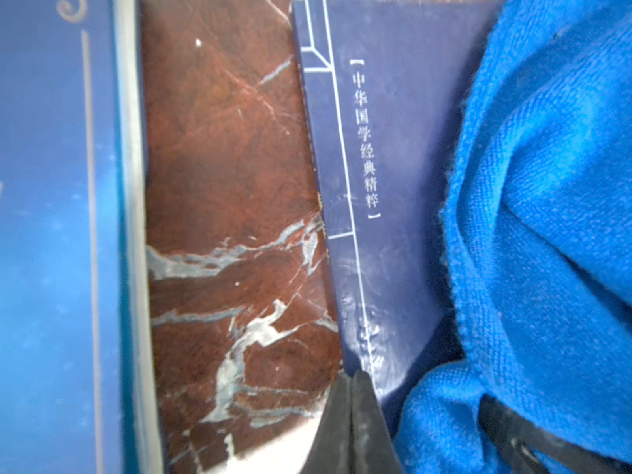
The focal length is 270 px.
depth reading for the blue terry cloth located at 590,205 (mm) = 88
gripper-frame in-plane TCP move to the blue terry cloth located at 590,205 (mm; use signs: + is right and up) = (79, 56)
